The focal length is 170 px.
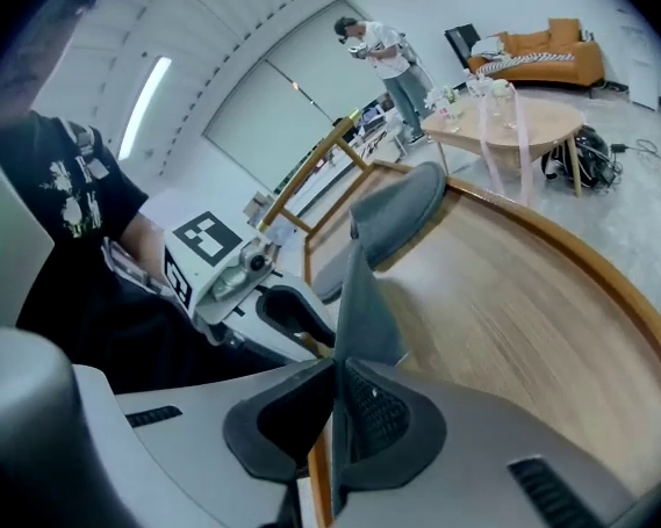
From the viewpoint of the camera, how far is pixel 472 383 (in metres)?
0.087

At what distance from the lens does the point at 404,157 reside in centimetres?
178.8

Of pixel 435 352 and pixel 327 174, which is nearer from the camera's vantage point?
pixel 435 352

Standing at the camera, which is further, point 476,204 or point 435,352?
point 476,204

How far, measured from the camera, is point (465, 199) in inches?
6.48

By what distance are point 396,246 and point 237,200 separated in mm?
3983

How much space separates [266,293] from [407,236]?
178 millimetres

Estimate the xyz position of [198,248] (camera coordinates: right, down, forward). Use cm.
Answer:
(-12.0, -1.5, 14.0)

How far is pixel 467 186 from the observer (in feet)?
0.512

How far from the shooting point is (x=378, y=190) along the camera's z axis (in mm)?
230

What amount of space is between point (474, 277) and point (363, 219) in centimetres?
15.5

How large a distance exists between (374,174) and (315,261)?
252mm

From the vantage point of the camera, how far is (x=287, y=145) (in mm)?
2949

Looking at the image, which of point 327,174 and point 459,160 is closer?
point 459,160

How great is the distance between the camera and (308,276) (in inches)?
15.29

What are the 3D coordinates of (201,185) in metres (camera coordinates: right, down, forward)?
(-2.630, -1.633, 3.036)

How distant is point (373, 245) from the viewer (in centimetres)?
22.4

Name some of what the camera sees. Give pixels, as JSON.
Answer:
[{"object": "round table", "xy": [505, 124]}, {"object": "standing person", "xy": [385, 55]}, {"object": "orange sofa", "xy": [539, 43]}]
